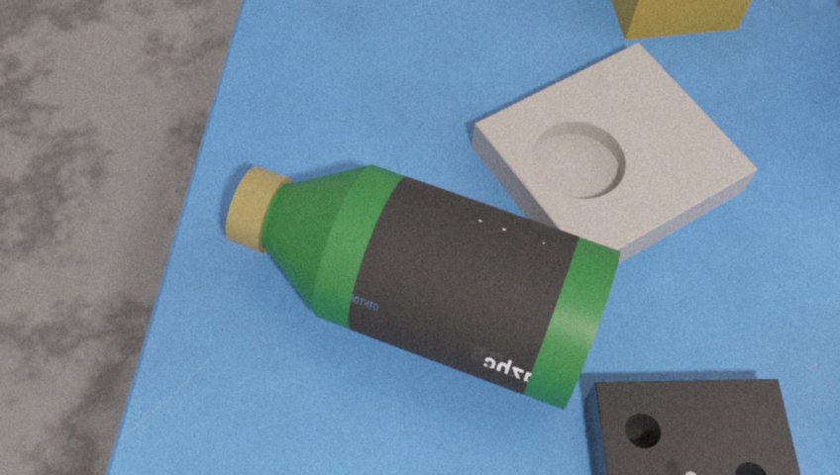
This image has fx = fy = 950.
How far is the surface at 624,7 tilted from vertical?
about 0°
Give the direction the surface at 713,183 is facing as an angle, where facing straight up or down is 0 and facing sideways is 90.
about 0°
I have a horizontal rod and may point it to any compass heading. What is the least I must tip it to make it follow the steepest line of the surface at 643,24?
about 90°
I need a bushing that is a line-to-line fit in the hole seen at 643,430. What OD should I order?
about 1.3 centimeters
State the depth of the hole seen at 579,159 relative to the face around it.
about 0.9 centimeters
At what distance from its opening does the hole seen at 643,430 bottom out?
about 1.4 centimeters
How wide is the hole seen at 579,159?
about 3.8 centimeters
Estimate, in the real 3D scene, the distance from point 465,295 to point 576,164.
about 11.0 centimeters
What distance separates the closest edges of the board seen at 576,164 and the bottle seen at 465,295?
about 0.5 centimeters
